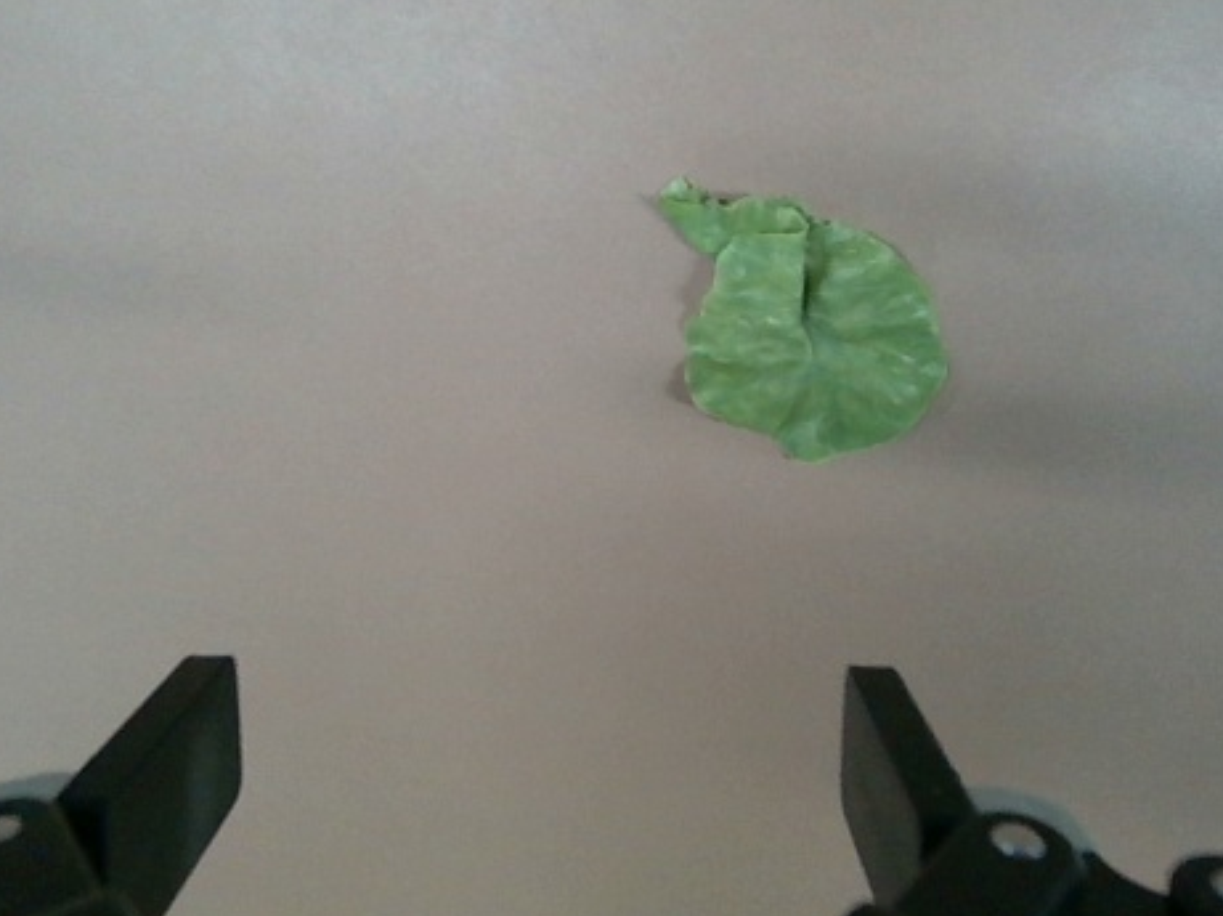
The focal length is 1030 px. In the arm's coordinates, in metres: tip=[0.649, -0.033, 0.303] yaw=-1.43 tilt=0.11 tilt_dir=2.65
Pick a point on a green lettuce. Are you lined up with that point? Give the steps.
Green lettuce: at (815, 335)
Going straight down, the gripper lands at: (629, 344)
Offset right in the picture ~ 0.081 m
Offset up in the picture ~ 0.005 m
Picture right, in the arm's axes = (cos(yaw), sin(yaw)) = (cos(-1.43), sin(-1.43)) = (0.140, -0.990)
Picture up, in the arm's axes = (-sin(yaw), cos(yaw)) = (0.990, 0.140)
Move = offset right * picture right + offset up * picture up = 0.081 * (0.140, -0.990) + 0.005 * (0.990, 0.140) = (0.016, -0.079) m
Goal = tip + move = (0.649, -0.033) + (0.016, -0.079) = (0.665, -0.112) m
Distance to move = sqrt(0.016**2 + (-0.079)**2) = 0.081 m
Lined up (within 0.02 m)? 0.081 >= 0.02, so no
